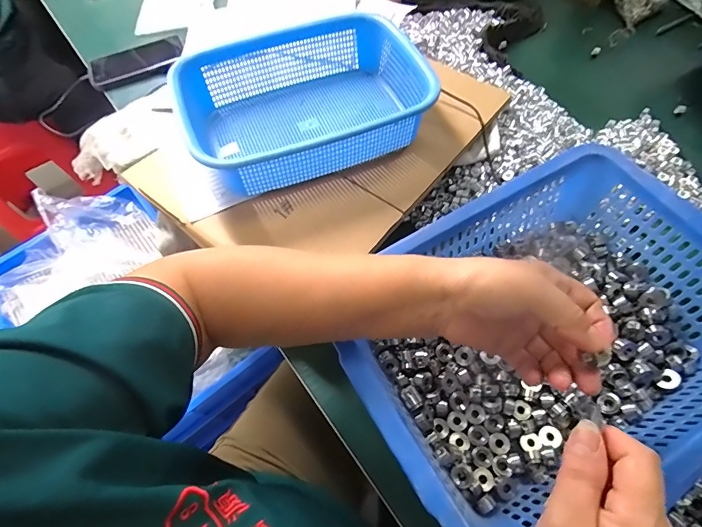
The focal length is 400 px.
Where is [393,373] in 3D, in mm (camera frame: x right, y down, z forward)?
(45, 114, 400)

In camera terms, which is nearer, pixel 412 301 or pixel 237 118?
pixel 412 301

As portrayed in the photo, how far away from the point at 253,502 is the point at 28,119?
1363 mm

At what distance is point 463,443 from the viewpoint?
0.375 m

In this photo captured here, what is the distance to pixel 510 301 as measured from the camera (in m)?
0.259

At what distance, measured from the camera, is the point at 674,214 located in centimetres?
37.9

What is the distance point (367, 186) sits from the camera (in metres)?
0.482

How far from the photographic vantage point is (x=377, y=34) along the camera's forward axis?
530 mm

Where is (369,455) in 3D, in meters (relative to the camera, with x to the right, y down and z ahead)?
(0.019, 0.199, 0.398)

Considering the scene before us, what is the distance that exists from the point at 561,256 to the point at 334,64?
396 mm

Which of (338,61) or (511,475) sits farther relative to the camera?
(338,61)

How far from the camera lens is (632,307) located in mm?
387

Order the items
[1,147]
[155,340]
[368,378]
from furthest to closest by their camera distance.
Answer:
[1,147] > [368,378] > [155,340]

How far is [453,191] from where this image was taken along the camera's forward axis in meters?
0.526

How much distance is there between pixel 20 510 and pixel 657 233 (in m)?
0.520

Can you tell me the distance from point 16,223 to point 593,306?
2.017 metres

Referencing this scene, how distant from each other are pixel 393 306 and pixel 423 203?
0.275 m

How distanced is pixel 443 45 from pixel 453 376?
0.534m

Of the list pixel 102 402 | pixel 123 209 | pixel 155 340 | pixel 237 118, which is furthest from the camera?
pixel 123 209

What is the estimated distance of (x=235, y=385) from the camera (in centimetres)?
80.5

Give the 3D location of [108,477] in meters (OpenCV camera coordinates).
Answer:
(-0.115, 0.101, 0.186)

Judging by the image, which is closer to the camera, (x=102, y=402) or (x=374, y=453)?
(x=102, y=402)

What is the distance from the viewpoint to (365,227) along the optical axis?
45.8 centimetres
